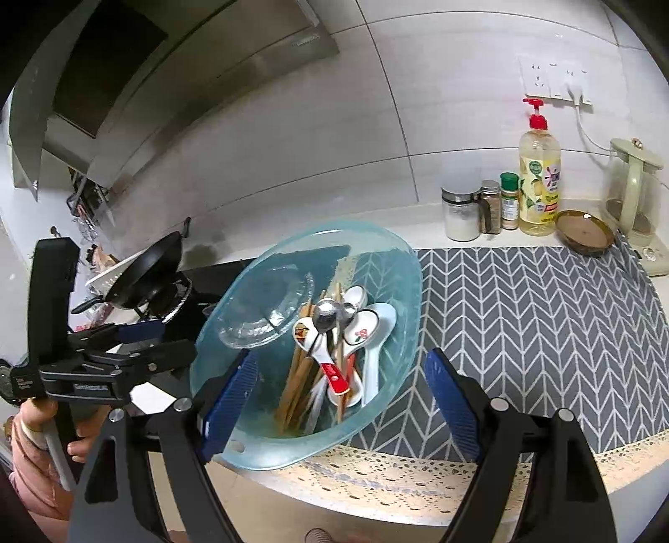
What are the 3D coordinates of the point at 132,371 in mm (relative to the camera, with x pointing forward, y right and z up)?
(105, -118, -49)

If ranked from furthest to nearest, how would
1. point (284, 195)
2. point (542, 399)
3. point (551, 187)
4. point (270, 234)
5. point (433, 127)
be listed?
point (270, 234)
point (284, 195)
point (433, 127)
point (551, 187)
point (542, 399)

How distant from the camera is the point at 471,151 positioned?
41.5 centimetres

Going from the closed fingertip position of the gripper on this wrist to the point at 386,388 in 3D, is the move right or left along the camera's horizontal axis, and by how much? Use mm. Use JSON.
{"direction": "right", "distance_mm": 35}

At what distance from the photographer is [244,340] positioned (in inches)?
13.97

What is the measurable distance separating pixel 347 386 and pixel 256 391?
14.5 centimetres

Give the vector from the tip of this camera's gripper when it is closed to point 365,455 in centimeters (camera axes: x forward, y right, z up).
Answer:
(10.0, 2.6, -14.4)

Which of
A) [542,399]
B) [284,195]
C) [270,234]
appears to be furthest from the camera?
[270,234]

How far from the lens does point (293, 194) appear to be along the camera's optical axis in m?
0.594

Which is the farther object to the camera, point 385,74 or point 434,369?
point 385,74

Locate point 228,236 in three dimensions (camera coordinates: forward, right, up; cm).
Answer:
(74.0, -34.7, 15.1)

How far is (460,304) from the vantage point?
34.9 cm

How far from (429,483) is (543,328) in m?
0.245

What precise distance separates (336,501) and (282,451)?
109 millimetres

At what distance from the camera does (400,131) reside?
43.5cm

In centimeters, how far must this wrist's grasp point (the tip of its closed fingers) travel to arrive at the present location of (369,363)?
19.6

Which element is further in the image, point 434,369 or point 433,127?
point 433,127

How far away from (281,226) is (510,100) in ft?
2.056

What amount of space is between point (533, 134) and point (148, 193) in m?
1.106

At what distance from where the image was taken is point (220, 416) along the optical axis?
0.232 feet

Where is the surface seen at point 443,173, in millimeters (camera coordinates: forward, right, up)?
(467, 214, 229)

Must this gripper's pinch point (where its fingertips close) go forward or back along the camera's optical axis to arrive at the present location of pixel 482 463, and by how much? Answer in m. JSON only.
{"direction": "back", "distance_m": 0.082}

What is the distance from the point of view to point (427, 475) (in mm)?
195

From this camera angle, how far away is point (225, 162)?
0.567 metres

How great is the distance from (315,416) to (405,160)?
1.589 ft

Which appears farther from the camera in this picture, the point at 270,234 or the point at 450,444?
the point at 270,234

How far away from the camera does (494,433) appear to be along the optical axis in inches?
2.19
